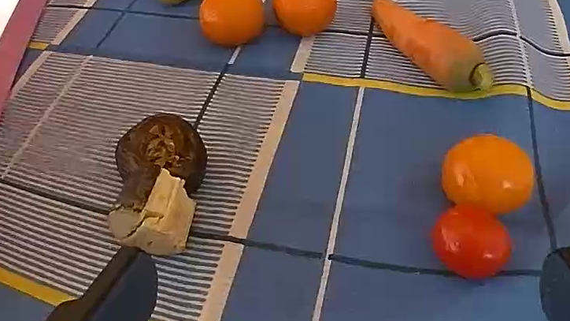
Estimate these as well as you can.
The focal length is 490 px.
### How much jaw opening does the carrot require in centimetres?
I'd put it at 2.7 cm.

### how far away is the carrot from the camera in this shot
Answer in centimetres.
I'd estimate 25.5 cm.

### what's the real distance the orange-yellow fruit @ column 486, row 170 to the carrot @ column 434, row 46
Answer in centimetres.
It comes to 8.9 cm.

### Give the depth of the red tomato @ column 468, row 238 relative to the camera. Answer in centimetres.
17.1 cm.

